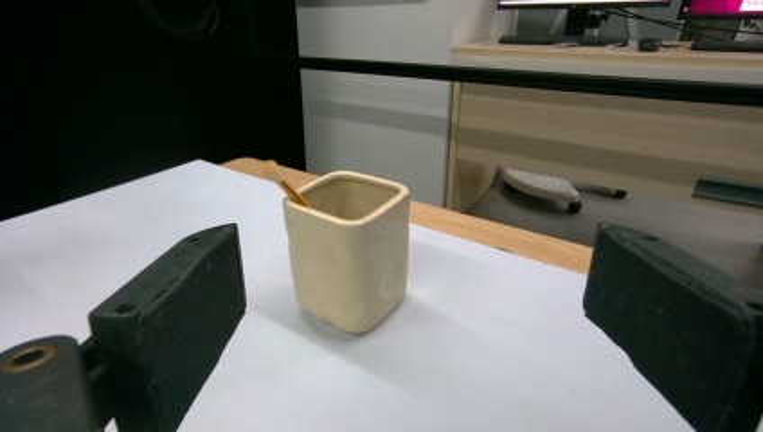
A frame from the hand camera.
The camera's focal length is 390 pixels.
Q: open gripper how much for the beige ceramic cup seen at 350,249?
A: 94 mm
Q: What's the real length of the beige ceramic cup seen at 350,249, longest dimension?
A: 133 mm
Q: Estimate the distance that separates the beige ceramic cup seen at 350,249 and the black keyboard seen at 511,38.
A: 1477 mm
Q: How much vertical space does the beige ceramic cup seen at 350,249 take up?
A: 107 mm
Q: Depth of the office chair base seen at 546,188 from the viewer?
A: 1840 mm
